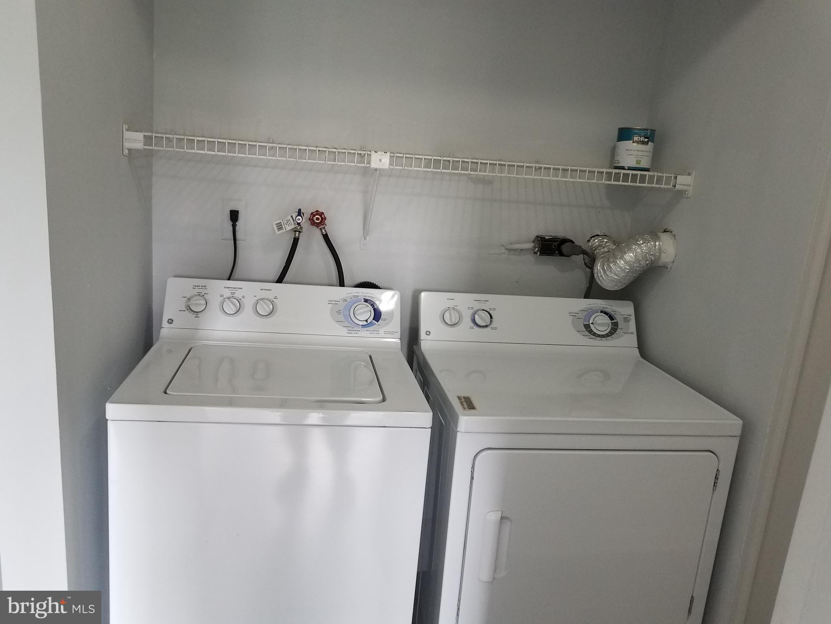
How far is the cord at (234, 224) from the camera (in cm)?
187.9
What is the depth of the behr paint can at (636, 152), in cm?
181.0
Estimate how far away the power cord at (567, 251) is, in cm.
203.8
